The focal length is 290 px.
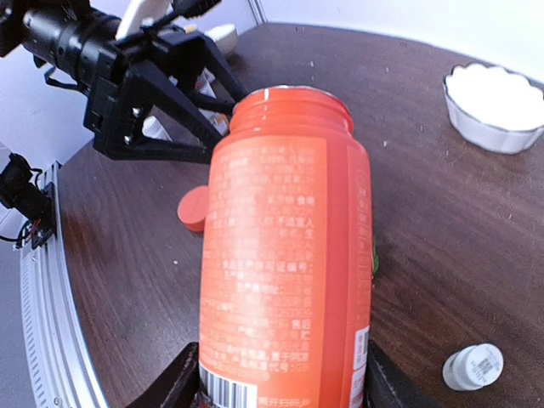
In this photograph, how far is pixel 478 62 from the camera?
361mm

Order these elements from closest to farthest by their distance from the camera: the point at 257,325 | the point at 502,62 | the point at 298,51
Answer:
1. the point at 257,325
2. the point at 502,62
3. the point at 298,51

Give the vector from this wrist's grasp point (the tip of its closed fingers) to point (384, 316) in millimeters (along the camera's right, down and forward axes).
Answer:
(82, 34, 109)

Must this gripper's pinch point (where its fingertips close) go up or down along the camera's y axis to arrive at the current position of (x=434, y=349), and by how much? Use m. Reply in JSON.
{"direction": "down", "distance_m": 0.055}

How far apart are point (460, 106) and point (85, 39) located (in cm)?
34.3

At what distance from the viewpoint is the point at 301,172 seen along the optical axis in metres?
0.07

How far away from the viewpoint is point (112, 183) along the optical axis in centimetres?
43.4

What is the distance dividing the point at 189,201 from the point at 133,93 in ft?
0.63

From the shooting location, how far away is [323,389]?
6.1 centimetres

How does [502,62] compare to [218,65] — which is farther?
[502,62]

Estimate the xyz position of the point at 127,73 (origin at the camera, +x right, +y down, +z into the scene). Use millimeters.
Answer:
(-78, -68, 128)

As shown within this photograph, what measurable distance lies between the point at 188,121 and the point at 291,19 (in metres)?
0.72

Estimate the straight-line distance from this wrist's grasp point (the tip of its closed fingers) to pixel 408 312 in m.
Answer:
0.15

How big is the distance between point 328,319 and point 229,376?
29 millimetres

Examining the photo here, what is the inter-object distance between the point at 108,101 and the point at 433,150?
306mm

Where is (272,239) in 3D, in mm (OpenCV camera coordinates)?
(-1, 9, 67)

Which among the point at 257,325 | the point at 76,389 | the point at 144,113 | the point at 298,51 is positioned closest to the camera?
the point at 257,325

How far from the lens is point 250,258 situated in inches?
2.65

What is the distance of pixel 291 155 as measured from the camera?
0.233 ft

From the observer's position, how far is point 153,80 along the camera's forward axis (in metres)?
0.14

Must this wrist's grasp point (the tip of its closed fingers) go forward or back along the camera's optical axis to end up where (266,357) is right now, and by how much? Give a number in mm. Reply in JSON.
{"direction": "back", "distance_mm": 31}

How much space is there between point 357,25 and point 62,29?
599 mm

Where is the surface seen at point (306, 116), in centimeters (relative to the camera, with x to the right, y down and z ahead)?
(0.9, -2.4, 7.9)

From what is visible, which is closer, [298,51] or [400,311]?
[400,311]

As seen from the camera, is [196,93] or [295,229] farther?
[196,93]

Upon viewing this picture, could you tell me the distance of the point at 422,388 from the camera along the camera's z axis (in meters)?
0.16

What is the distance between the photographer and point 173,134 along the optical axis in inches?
18.16
